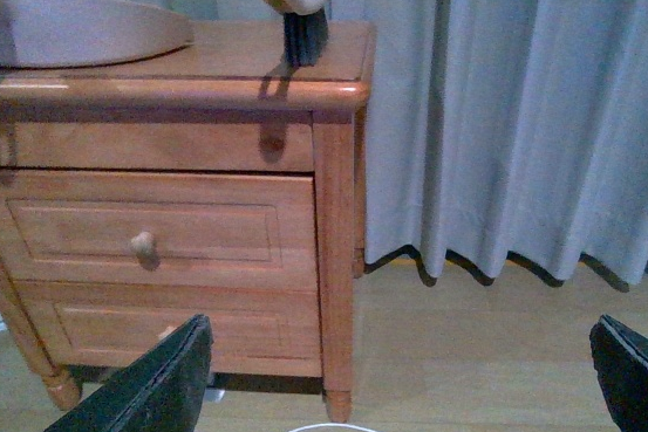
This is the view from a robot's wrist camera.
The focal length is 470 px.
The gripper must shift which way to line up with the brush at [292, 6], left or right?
left
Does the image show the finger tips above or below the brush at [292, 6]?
below
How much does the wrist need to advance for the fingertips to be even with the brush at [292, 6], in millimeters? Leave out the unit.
376
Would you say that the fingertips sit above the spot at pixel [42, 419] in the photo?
yes
